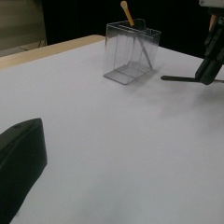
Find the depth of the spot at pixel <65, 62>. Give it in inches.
17.9 in
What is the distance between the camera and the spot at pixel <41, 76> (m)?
0.389 m
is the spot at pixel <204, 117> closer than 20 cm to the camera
No
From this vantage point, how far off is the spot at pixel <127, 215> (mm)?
182 mm
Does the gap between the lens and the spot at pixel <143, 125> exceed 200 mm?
Yes
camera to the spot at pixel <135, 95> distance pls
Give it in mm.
366 mm
